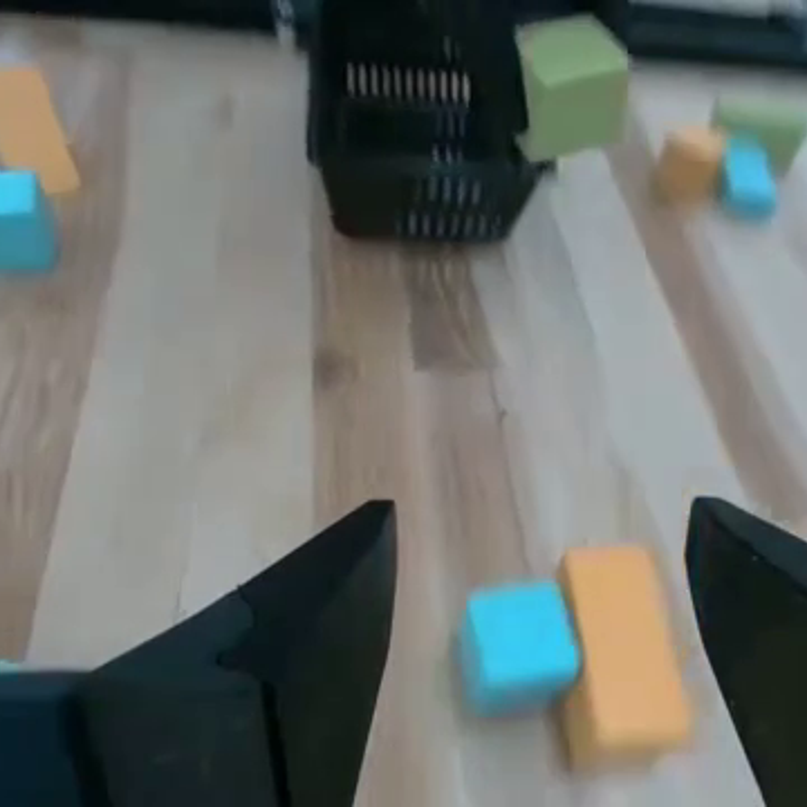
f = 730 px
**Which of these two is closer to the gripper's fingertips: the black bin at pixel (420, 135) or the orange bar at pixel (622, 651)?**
The orange bar.

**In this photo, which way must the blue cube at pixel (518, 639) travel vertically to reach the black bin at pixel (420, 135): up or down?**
Up.

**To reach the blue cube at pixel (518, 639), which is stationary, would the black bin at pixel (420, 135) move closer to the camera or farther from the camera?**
Closer.

